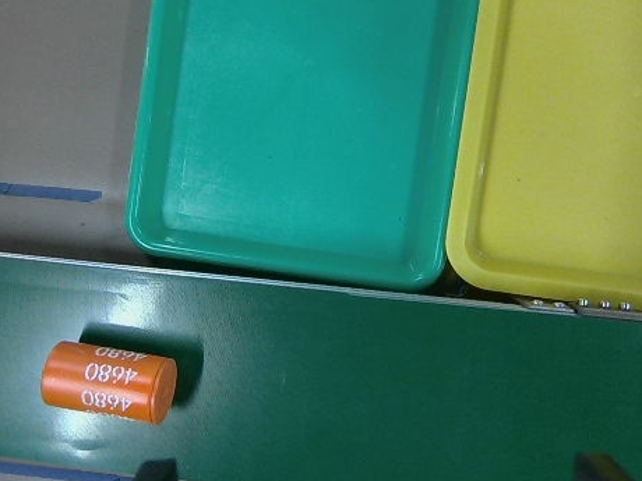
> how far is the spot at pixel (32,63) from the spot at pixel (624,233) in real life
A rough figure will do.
0.50 meters
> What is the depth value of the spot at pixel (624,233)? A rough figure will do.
0.51 meters
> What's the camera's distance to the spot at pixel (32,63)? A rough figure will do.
0.54 meters
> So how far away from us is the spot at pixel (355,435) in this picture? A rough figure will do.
0.46 meters
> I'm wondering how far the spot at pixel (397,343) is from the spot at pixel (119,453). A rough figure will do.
0.22 meters
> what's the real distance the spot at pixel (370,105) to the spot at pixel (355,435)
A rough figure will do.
0.25 meters
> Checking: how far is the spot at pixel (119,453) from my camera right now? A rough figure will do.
0.48 meters
